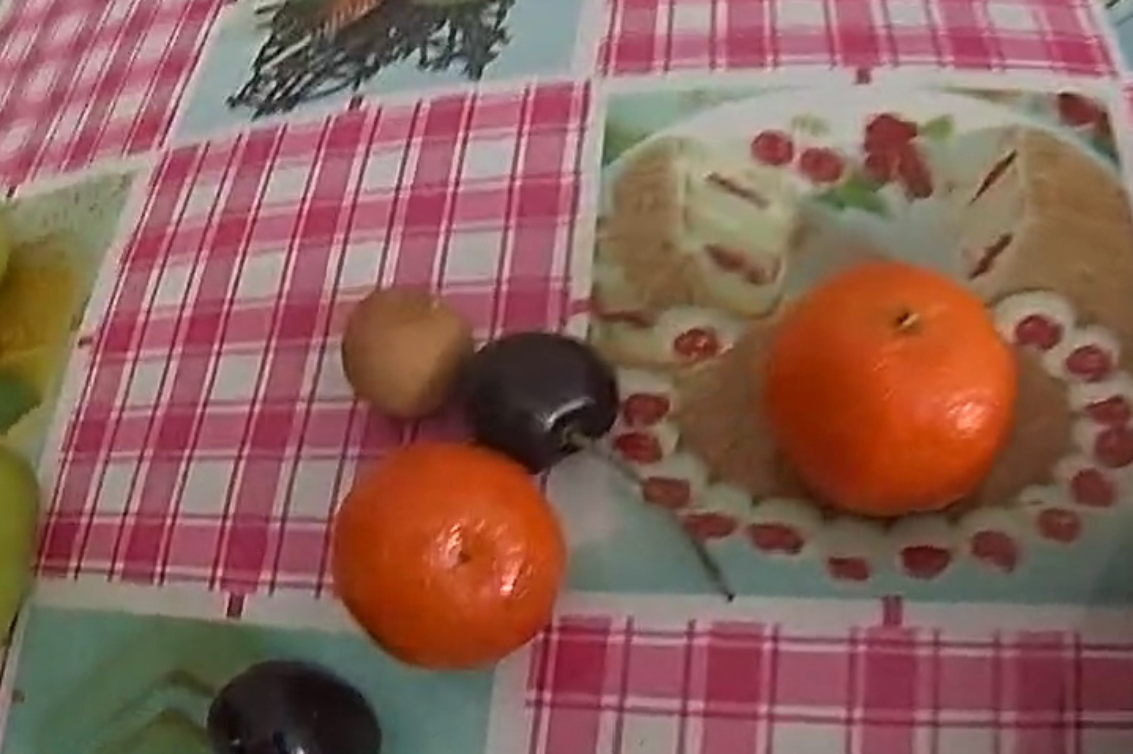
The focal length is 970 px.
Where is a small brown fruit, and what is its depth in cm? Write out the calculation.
Position in the image: (401, 347)
Edges: (374, 405), (430, 294)
Apparent size = √((430 - 374)² + (405 - 294)²) = 124 px
True size ≈ 2.3 cm
Distance from the camera = focal length · true size / apparent size = 970 · 2.3 / 124 = 18.0 cm
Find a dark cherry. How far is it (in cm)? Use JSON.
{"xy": [287, 724], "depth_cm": 14.6}
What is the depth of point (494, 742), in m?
0.160
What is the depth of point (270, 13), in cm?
24.8
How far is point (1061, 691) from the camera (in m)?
0.138
